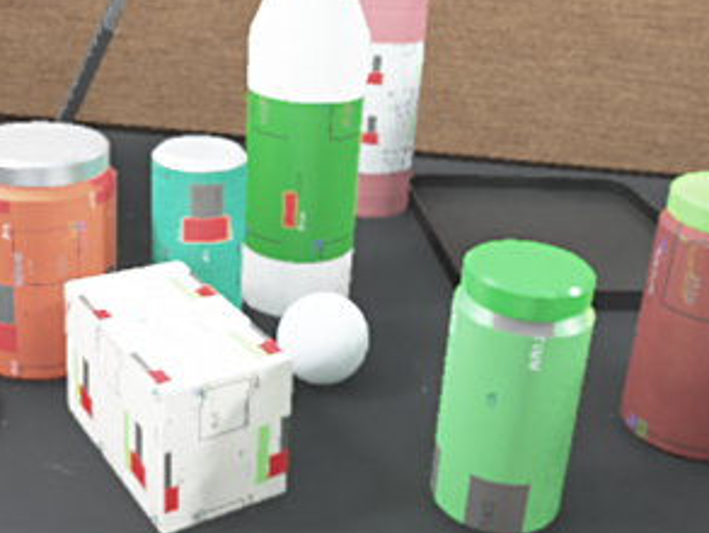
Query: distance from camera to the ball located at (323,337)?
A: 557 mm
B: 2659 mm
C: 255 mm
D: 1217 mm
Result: A
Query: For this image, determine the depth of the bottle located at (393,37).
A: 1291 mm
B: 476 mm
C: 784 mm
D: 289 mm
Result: C
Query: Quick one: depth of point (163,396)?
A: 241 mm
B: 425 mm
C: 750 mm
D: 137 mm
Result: B
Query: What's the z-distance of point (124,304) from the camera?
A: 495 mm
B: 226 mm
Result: A
